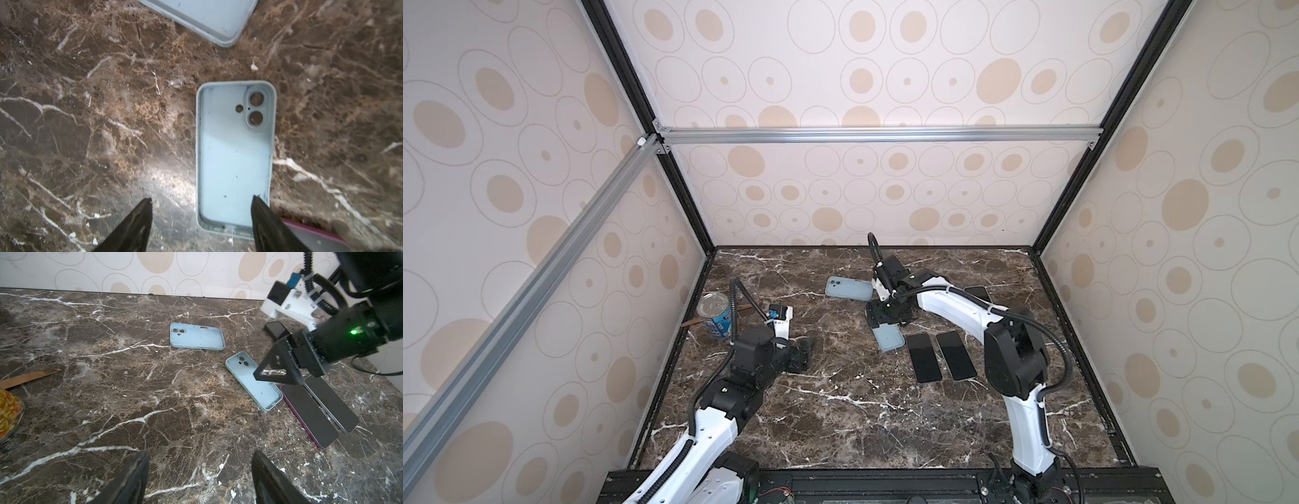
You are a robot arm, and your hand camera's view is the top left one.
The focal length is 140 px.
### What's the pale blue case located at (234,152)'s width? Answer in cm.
~8 cm

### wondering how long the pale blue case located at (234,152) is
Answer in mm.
~159 mm

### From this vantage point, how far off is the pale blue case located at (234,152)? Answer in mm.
~148 mm

